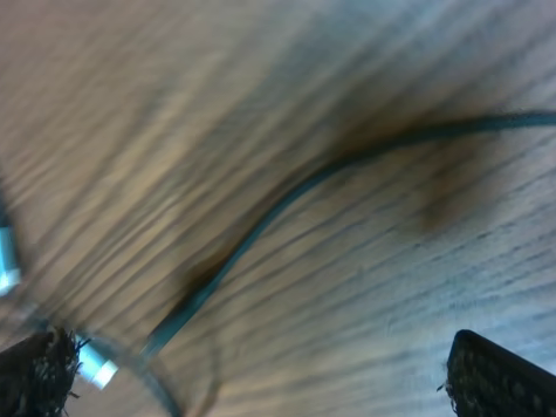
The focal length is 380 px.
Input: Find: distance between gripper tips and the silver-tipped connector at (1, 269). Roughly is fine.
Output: Around 16cm.
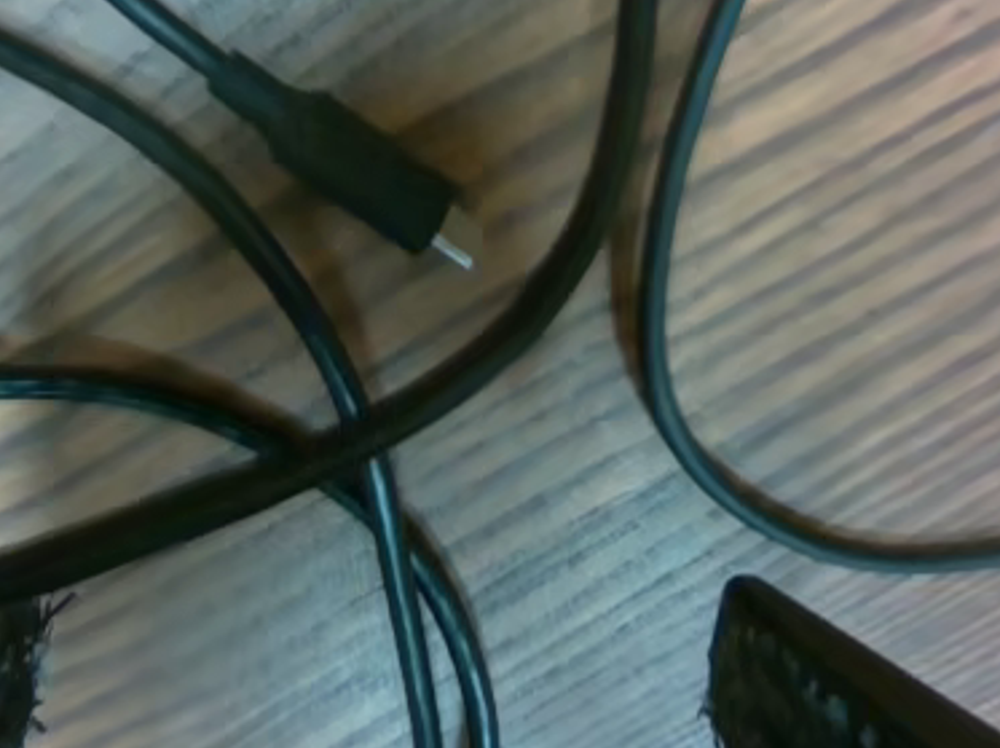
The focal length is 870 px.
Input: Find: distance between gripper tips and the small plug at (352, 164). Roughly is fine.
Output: Around 6cm.
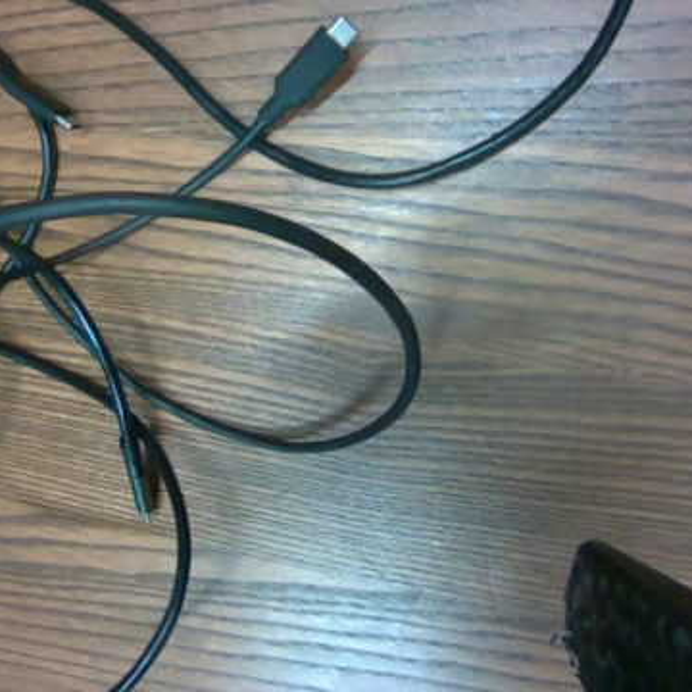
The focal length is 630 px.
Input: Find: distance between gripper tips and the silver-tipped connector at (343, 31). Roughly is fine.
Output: Around 17cm.
